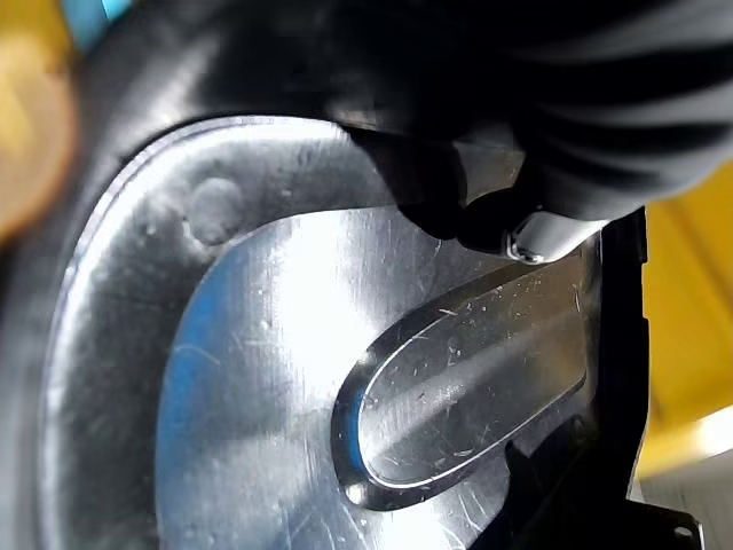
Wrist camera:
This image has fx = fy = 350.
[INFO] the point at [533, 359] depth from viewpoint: 13.6 centimeters
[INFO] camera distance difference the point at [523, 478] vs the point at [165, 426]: 8.6 centimeters
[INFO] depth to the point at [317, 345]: 7.9 centimeters
